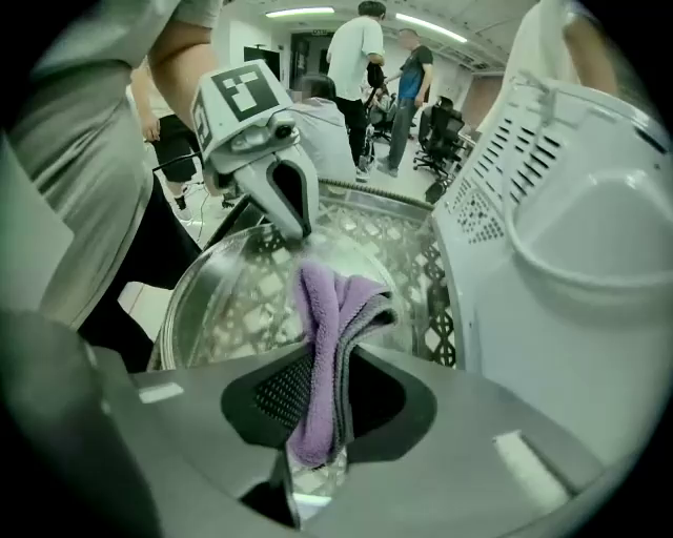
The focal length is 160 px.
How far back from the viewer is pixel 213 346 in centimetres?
13.0

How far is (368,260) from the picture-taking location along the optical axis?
210mm

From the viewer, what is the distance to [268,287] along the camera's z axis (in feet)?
0.574

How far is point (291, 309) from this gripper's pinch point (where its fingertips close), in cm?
7.2

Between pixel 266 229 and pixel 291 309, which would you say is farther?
pixel 266 229

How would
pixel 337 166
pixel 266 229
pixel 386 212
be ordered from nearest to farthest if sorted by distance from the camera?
pixel 266 229
pixel 386 212
pixel 337 166

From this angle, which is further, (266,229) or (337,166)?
(337,166)

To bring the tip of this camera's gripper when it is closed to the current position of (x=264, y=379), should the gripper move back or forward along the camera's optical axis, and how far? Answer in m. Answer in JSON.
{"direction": "back", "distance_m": 0.055}

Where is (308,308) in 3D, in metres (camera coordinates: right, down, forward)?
(-0.019, 0.030, 0.105)

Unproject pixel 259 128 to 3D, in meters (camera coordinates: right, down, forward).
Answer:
(-0.076, -0.135, 0.118)

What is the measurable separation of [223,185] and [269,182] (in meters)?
0.065

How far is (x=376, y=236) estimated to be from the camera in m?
0.244

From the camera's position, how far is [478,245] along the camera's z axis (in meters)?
0.129

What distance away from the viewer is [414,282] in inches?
8.16

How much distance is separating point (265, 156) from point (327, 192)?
15.4 centimetres

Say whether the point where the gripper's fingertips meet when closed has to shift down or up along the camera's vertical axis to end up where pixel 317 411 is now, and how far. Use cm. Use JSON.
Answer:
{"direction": "down", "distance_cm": 3.4}

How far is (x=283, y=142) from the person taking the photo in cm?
14.4

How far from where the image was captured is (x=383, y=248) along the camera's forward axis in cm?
23.2

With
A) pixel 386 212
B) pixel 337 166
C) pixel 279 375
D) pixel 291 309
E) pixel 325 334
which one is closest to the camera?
pixel 279 375

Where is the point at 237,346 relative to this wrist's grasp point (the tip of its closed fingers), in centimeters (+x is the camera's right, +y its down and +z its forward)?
(-9.4, 3.0, 2.9)

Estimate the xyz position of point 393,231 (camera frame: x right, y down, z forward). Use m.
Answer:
(0.099, -0.057, 0.256)

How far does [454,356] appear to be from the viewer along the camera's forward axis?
15.5 centimetres

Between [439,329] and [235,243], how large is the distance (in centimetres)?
29.2

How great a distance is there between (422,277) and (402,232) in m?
0.087

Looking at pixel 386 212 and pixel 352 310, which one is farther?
pixel 386 212

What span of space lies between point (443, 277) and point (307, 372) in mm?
231
